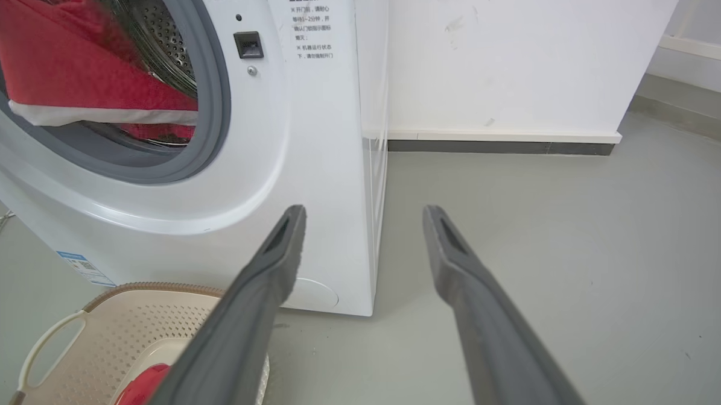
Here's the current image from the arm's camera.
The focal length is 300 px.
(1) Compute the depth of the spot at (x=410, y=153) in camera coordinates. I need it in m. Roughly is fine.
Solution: 0.97 metres
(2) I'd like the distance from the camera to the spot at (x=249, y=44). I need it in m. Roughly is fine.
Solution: 0.26 metres
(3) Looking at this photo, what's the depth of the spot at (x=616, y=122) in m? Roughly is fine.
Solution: 0.80 metres
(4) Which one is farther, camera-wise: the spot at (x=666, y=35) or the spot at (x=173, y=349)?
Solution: the spot at (x=666, y=35)
